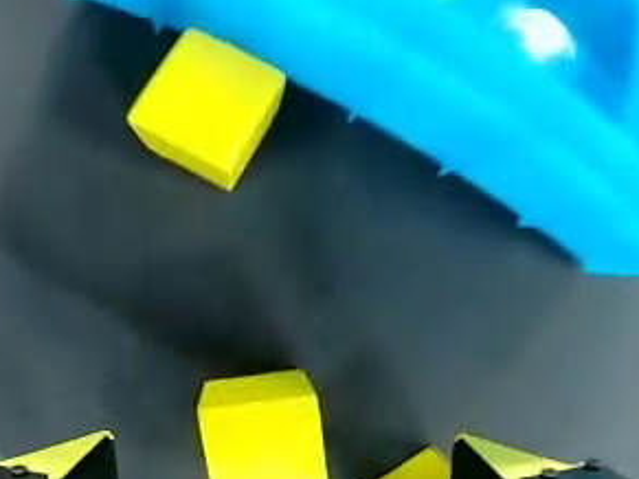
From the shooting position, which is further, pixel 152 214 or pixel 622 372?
pixel 622 372

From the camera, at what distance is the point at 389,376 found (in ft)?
0.473

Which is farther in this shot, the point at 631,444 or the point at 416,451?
the point at 631,444

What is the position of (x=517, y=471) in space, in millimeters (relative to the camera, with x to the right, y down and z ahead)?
(42, 47, 81)

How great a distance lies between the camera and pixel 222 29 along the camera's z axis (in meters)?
0.119

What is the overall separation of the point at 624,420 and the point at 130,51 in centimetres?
24.7

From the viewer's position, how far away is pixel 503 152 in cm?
11.2

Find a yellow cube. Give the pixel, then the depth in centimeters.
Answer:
(262, 440), 10.6 centimeters

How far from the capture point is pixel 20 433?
120 mm

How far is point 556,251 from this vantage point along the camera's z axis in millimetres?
158

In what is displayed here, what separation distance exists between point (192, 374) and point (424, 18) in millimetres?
115

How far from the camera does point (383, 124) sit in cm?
13.7

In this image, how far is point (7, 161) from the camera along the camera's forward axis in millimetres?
126

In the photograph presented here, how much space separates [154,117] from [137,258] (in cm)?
4.6

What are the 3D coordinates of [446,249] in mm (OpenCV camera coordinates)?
(42, 3, 150)

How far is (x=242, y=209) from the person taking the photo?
0.139 metres

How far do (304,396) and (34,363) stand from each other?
0.088 metres

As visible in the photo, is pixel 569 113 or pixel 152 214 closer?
pixel 569 113
